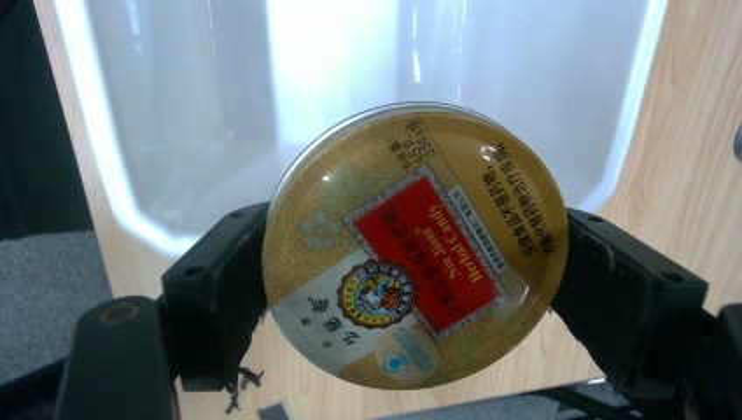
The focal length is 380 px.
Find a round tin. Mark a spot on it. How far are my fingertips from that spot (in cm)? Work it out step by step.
Where the fingertips would meet: at (400, 231), depth ~ 11.2 cm
Round tin: at (415, 242), depth ~ 8.0 cm
Ahead = object depth - fingertip depth = 8.0 - 11.2 = -3.2 cm
Right of the fingertips ~ 0.1 cm
Down from the fingertips ~ 0.0 cm
Distance = sqrt(ahead**2 + right**2 + down**2) = sqrt((-3.2)**2 + 0.1**2 + 0.0**2) = 3.2 cm
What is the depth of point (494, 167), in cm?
7.7
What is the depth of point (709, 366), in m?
0.063
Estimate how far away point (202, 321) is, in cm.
6.7
